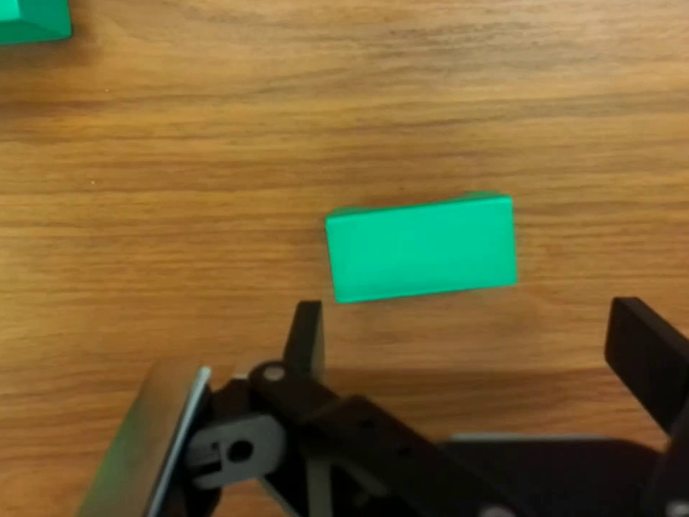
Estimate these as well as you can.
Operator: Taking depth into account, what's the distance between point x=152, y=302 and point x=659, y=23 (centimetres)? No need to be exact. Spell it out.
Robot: Twenty-one centimetres
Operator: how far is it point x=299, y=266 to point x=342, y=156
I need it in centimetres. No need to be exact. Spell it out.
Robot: Four centimetres
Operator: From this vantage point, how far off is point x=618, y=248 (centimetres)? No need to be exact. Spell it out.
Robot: Nineteen centimetres
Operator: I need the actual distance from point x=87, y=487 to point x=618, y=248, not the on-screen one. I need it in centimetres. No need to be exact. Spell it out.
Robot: Twenty-three centimetres
